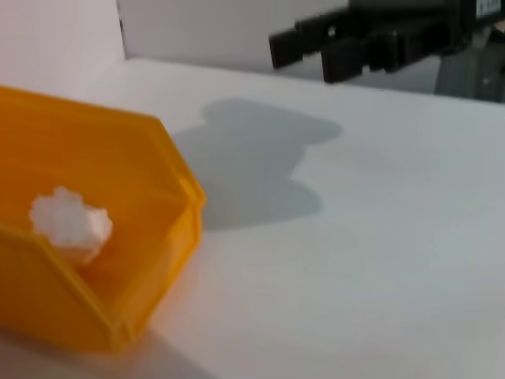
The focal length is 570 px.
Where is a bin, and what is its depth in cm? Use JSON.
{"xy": [57, 282], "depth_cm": 34.0}
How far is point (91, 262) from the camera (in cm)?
47.1
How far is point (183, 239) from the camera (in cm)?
42.1
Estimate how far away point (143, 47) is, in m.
0.74
